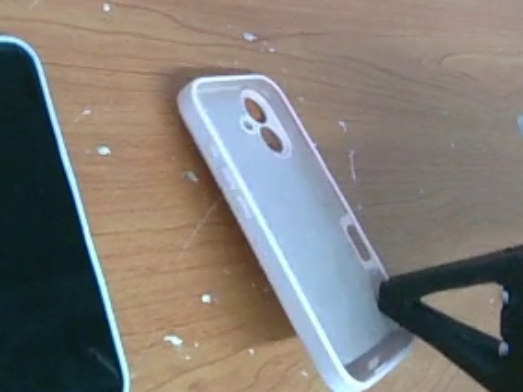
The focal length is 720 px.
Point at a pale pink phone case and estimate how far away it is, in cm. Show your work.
Location: (319, 262)
Opposite edges: (221, 76), (381, 377)
Size in pixels = √((381 - 221)² + (377 - 76)²) = 341 px
Actual size ≈ 15.4 cm
Distance from the camera = focal length · actual size / size in pixels = 720 · 15.4 / 341 = 32.5 cm
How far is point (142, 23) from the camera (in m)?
0.351
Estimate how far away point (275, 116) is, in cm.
37.5
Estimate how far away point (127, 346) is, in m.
0.288
